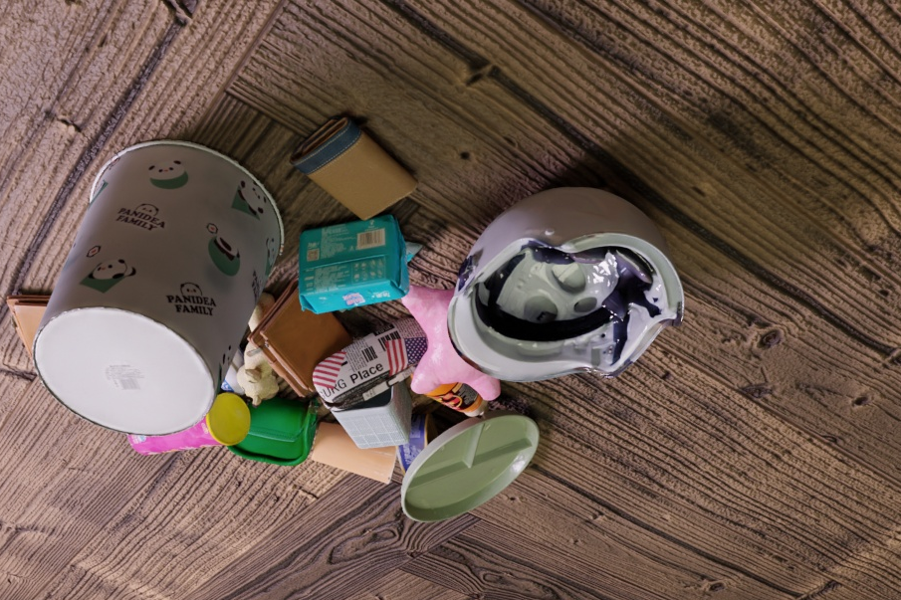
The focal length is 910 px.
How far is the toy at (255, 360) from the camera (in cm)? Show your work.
Edge pixels: (262, 293), (267, 399)
Actual span across the view ~ 13.8 cm
Span in pixels = sqrt((267 - 262)**2 + (399 - 293)**2) = 106 px
Distance from the camera = focal length * actual span / span in pixels = 910 * 13.8 / 106 = 118.5 cm
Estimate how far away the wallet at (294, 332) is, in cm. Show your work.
Edge pixels: (250, 336), (315, 391)
Actual span across the view ~ 10.8 cm
Span in pixels = sqrt((315 - 250)**2 + (391 - 336)**2) = 85 px
Distance from the camera = focal length * actual span / span in pixels = 910 * 10.8 / 85 = 115.6 cm
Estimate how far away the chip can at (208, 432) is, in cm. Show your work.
Edge pixels: (137, 452), (246, 402)
Actual span across the view ~ 17.2 cm
Span in pixels = sqrt((246 - 137)**2 + (452 - 402)**2) = 120 px
Distance from the camera = focal length * actual span / span in pixels = 910 * 17.2 / 120 = 130.4 cm
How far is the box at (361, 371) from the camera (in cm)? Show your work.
Edge pixels: (318, 393), (425, 336)
Actual span across the view ~ 15.5 cm
Span in pixels = sqrt((425 - 318)**2 + (393 - 336)**2) = 121 px
Distance from the camera = focal length * actual span / span in pixels = 910 * 15.5 / 121 = 116.6 cm
